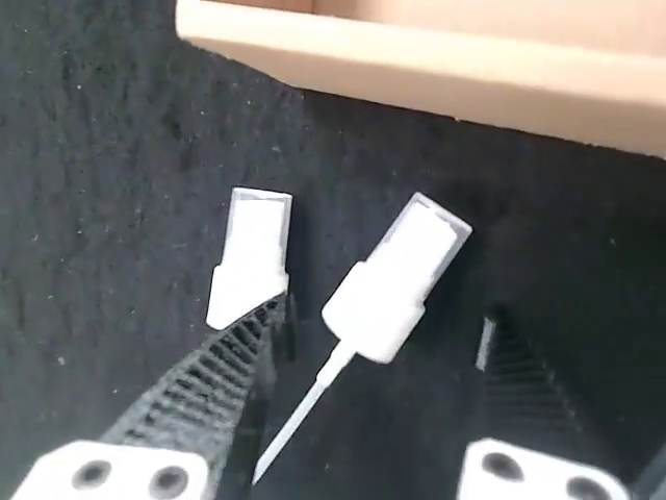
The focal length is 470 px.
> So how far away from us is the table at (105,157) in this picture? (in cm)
Roughly 18.2 cm.
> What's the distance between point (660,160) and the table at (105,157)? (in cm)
Roughly 18.0 cm.
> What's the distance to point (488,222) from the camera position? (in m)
Roughly 0.130 m.
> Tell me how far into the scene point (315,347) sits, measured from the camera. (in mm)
Roughly 152 mm.
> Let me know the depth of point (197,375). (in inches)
Roughly 4.1 in.
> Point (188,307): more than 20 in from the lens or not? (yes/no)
No.
